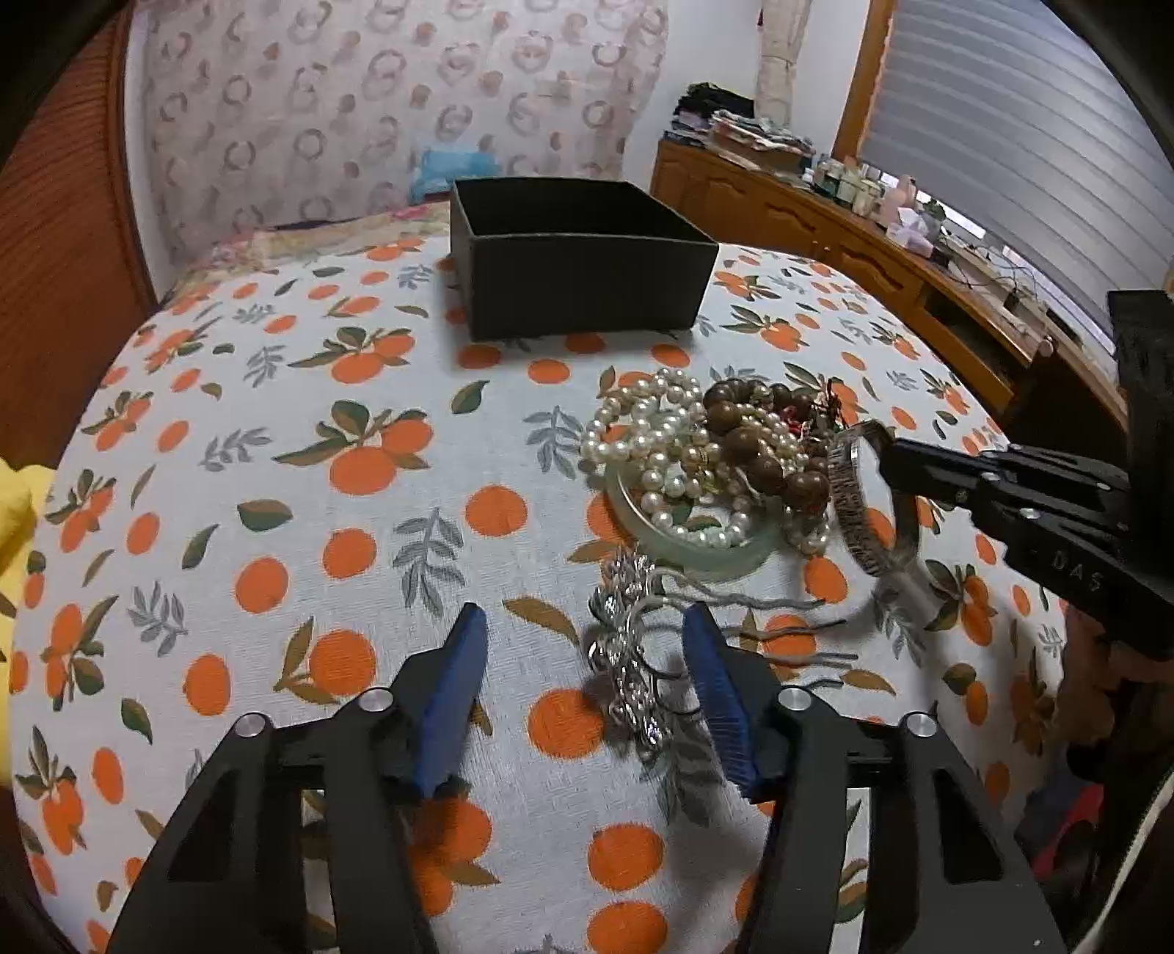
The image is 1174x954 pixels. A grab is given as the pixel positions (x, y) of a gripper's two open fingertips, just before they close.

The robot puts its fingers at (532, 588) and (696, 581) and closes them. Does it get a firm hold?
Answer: Yes

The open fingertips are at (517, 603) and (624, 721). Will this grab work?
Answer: No

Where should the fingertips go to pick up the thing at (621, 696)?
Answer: [[546, 634], [682, 639]]

